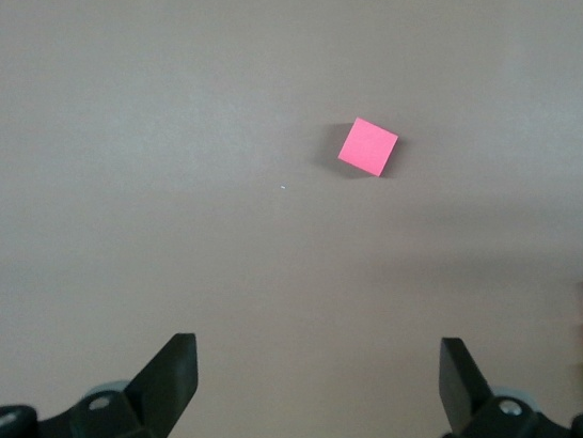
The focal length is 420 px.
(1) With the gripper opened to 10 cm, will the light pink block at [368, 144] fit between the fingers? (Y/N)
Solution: Y
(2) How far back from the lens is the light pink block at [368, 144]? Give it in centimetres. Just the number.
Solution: 54.7
